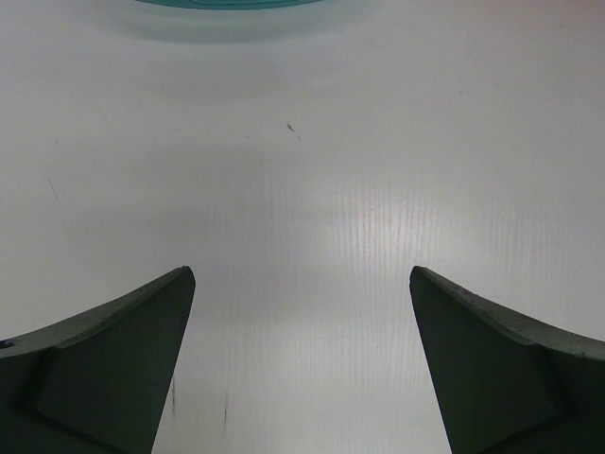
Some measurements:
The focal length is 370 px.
Let me know whether the spot at pixel column 484, row 169 is farther from the camera than 400 mm.
=> Nope.
what is distance of the spot at pixel column 419, row 134 to the camera
Answer in mm.
=> Roughly 282 mm.
depth check: the spot at pixel column 132, row 376 vs the spot at pixel column 211, row 67, which is farther
=> The spot at pixel column 211, row 67.
I want to know how far the spot at pixel column 484, row 169 is from the spot at pixel column 319, row 128. Answer in mm.
=> Roughly 133 mm.
